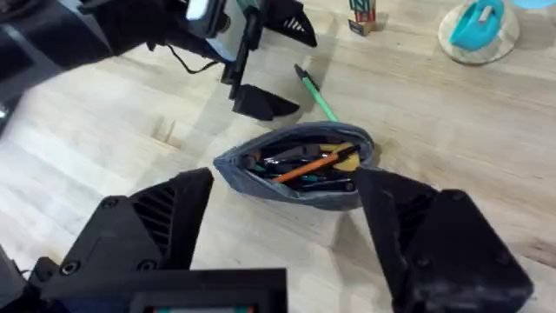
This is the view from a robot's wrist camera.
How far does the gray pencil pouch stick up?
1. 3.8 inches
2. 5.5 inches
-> 1
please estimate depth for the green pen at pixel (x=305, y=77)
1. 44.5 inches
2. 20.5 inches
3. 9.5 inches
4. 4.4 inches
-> 2
